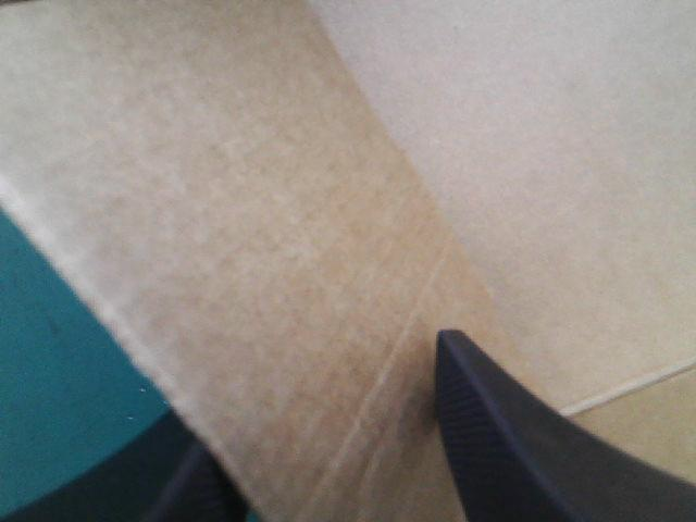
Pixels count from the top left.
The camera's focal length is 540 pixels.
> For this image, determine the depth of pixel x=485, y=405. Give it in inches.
I'd say 3.4in.
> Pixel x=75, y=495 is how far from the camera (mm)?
Its depth is about 65mm.
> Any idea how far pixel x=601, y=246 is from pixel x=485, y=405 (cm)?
Roughly 13.3cm.
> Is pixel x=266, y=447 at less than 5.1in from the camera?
yes
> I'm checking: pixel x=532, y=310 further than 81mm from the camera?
yes
